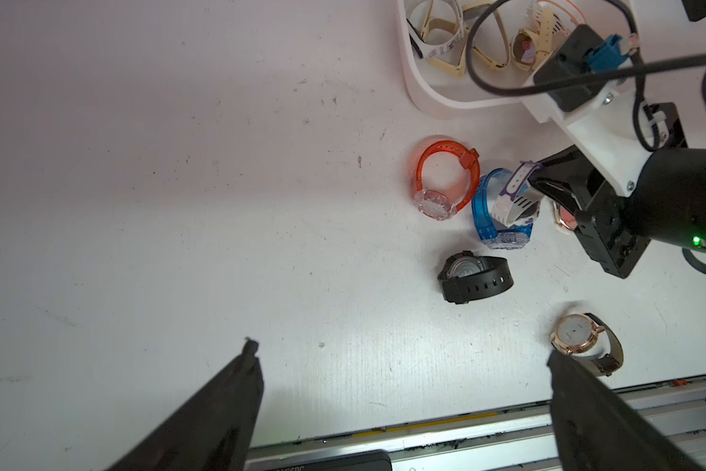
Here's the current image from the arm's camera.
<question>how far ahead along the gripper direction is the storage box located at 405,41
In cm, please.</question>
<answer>23.8cm or so.</answer>
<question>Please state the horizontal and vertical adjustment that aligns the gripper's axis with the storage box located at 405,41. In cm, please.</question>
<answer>It's 0.4cm right and 7.6cm up.</answer>
